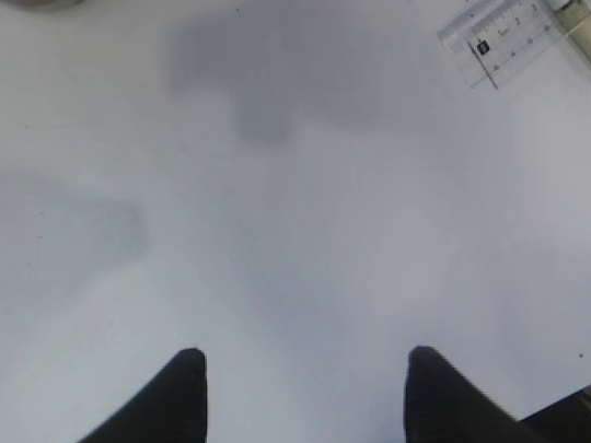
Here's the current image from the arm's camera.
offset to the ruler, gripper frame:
9.0 centimetres right; 7.2 centimetres up; 17.0 centimetres forward
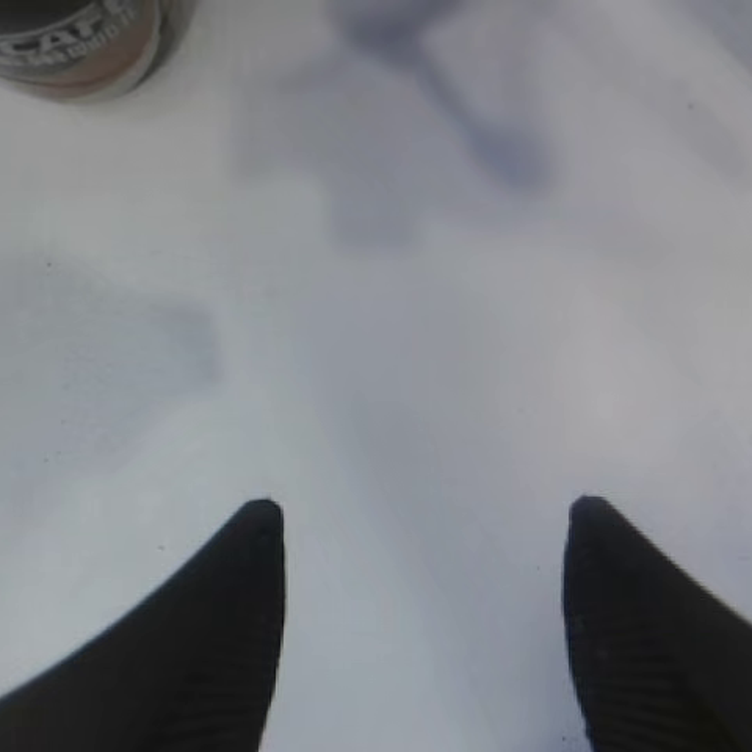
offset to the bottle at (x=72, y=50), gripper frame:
8.0 centimetres left; 7.3 centimetres up; 8.8 centimetres forward
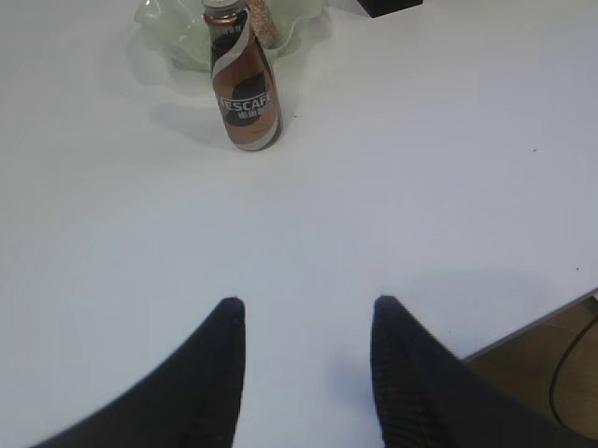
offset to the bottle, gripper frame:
5.1 centimetres left; 3.2 centimetres up; 30.7 centimetres forward
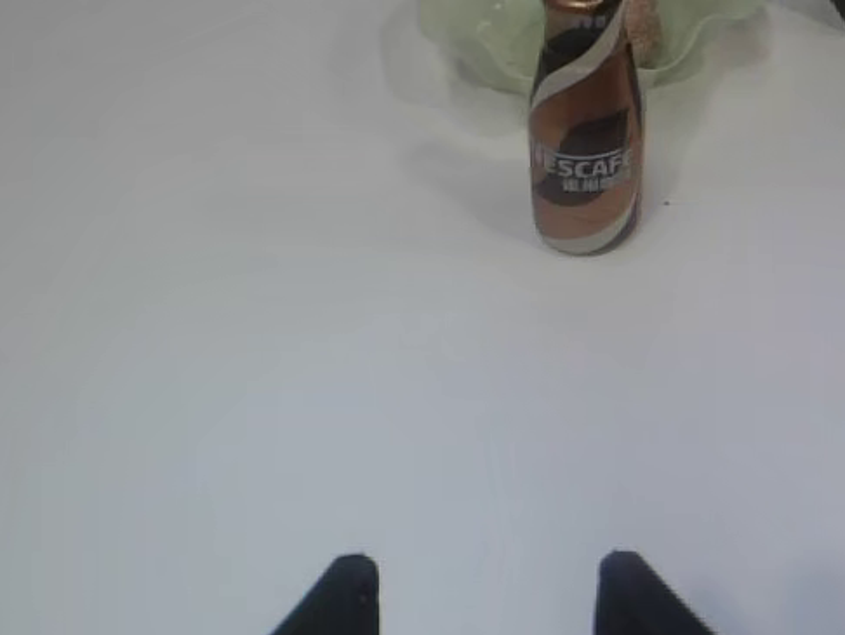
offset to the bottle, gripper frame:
4.8 centimetres right; 5.6 centimetres up; 30.4 centimetres forward
